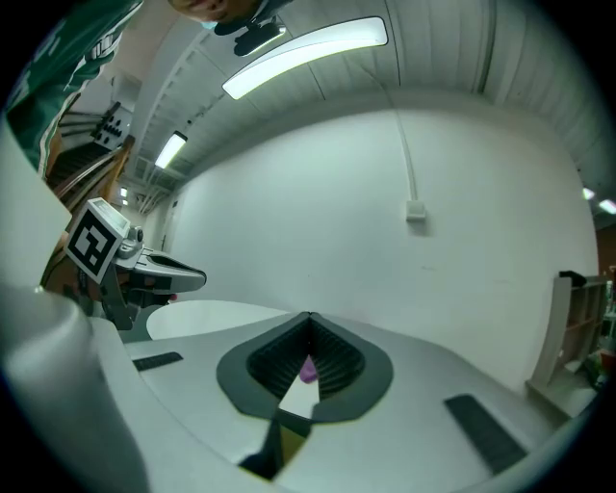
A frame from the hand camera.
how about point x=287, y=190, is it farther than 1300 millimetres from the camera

no

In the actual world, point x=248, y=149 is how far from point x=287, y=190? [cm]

86.9

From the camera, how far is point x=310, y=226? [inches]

32.6

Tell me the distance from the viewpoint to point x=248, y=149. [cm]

131.2

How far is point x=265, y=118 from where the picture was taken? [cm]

131.8

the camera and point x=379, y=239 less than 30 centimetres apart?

no

